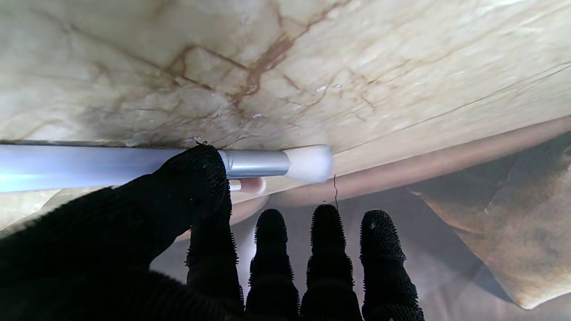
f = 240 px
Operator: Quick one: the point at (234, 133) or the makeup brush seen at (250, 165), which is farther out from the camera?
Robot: The makeup brush seen at (250, 165).
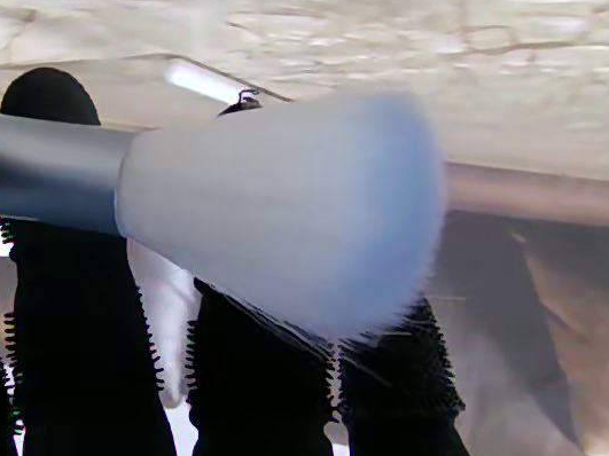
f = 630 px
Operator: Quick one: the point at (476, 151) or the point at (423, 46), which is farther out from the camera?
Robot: The point at (476, 151).
